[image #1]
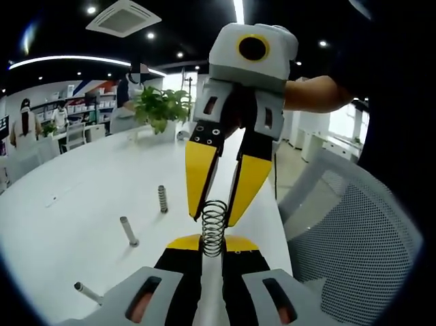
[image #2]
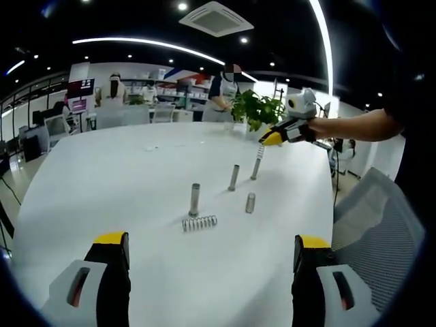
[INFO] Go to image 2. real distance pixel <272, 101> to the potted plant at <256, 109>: 5.3 inches
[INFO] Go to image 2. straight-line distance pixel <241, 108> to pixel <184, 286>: 37.5 inches
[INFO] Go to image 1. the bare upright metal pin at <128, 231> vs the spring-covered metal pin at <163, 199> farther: The spring-covered metal pin
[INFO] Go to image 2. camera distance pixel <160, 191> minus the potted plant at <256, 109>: -22.1 inches
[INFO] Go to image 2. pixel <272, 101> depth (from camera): 31.7 inches
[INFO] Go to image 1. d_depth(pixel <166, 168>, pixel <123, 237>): 10.4 inches
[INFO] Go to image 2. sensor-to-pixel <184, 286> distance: 4.5 inches
